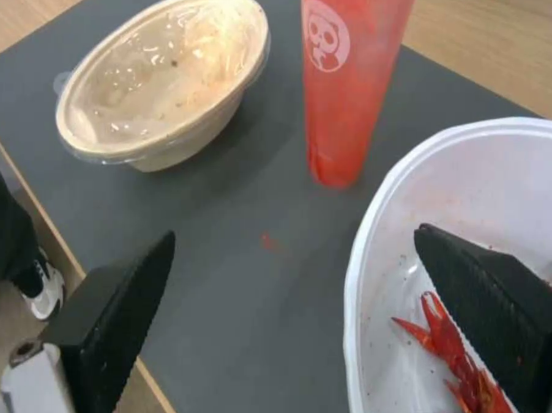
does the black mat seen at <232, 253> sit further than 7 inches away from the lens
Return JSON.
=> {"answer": true}
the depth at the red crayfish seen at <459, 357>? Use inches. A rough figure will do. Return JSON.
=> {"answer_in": 8}
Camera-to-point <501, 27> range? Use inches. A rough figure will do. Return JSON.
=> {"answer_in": 15}
